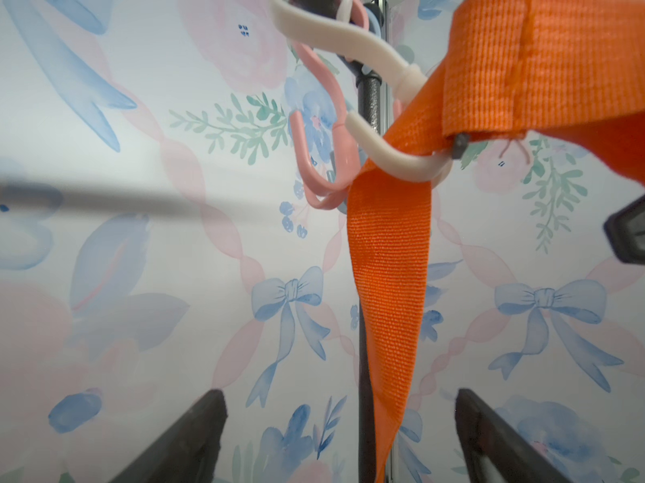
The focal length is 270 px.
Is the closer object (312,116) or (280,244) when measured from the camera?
(280,244)

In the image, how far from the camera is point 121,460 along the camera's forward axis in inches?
9.65

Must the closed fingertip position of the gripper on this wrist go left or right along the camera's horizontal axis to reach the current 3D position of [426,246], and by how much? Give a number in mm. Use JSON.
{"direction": "right", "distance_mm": 32}

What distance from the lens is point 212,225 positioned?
31.6 centimetres

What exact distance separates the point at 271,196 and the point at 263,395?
25.0cm

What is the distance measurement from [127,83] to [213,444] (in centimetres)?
29.7

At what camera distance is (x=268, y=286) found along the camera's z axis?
1.225ft

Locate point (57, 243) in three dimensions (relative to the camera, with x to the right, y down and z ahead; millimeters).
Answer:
(-203, 1, 223)

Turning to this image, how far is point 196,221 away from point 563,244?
1.693 feet

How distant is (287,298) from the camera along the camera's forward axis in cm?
39.8

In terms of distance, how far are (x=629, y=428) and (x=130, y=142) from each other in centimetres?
69.3

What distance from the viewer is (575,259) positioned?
382mm

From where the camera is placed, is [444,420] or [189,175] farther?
[444,420]

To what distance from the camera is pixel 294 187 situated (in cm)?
41.3

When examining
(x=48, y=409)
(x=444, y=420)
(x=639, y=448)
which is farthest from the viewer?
(x=444, y=420)

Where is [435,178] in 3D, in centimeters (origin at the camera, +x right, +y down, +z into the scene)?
(4.4, -2.3, 10.2)

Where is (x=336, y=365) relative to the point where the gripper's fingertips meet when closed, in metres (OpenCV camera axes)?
(0.020, 0.156, 0.385)

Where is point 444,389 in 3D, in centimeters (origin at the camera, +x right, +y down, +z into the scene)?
(23.8, 27.1, 50.8)

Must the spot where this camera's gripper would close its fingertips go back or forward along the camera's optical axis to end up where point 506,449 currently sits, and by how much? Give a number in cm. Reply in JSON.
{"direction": "back", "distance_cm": 3.0}

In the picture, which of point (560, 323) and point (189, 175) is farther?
point (560, 323)

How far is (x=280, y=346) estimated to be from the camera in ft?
1.262

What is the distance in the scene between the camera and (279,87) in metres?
0.396

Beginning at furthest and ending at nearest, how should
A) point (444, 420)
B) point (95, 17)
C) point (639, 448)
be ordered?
point (444, 420), point (639, 448), point (95, 17)

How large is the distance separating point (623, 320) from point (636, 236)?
1.225ft

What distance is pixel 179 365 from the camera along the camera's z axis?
284 mm

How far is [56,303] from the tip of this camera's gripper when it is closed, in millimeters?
245

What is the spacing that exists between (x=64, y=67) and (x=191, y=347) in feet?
0.821
